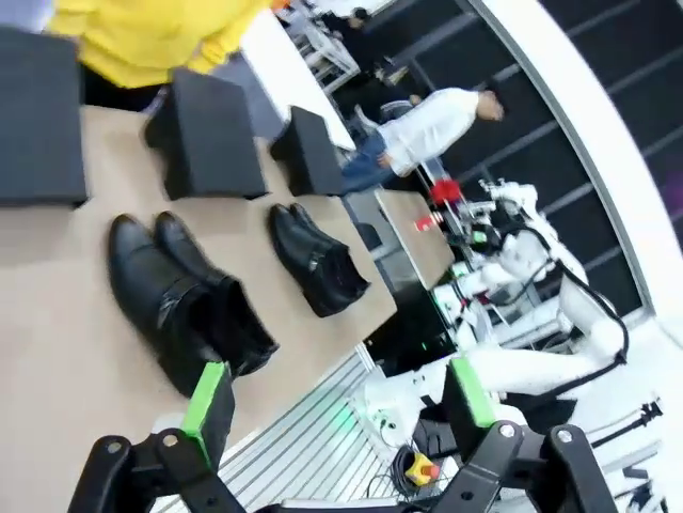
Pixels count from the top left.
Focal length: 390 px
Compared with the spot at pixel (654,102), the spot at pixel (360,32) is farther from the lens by 152 cm.
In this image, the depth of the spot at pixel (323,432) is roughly 87 cm.
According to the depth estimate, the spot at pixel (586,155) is 351 cm from the camera.
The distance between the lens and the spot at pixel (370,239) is 271 cm.
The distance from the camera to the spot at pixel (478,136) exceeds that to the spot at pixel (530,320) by 79 cm.
